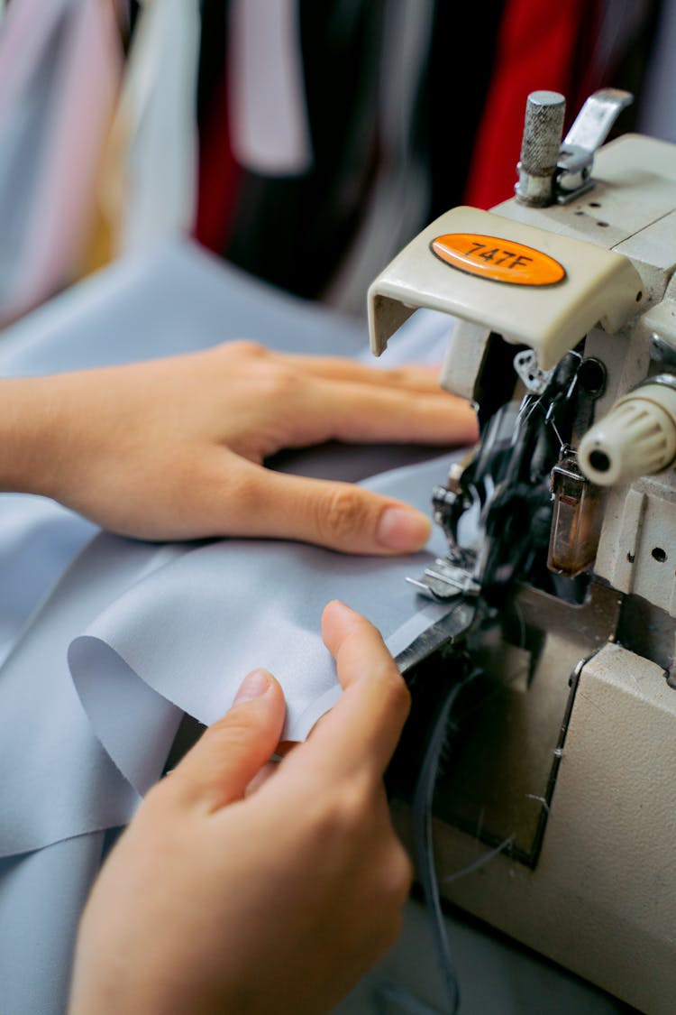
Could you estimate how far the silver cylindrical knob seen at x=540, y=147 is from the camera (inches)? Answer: I'd say 19.1in.
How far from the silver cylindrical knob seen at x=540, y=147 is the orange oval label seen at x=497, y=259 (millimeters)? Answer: 59mm
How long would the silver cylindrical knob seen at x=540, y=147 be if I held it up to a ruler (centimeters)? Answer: Roughly 3.5cm at its longest.
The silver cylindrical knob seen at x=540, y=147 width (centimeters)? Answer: Approximately 1.2cm.
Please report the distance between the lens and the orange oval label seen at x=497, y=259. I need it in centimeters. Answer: About 44.4cm from the camera.
